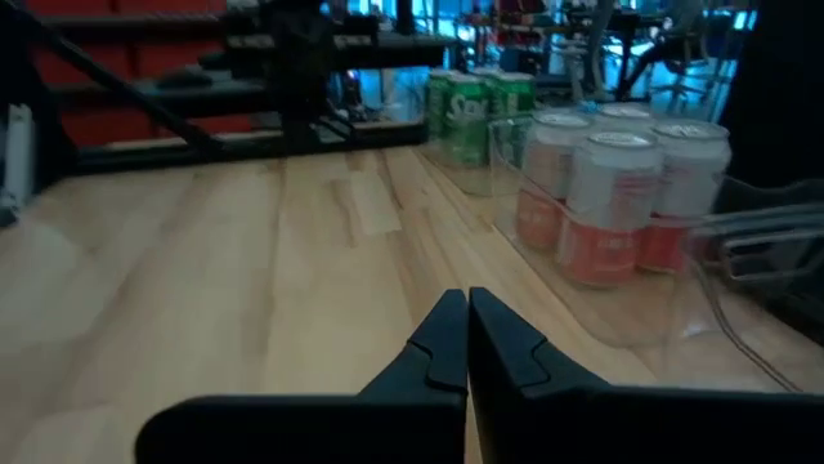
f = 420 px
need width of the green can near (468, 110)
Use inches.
2.2 inches or so.
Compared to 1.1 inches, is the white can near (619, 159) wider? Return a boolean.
True
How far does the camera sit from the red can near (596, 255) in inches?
I'd estimate 13.3 inches.
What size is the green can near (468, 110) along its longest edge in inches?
Around 5.1 inches long.
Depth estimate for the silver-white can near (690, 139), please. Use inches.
12.5 inches, roughly.
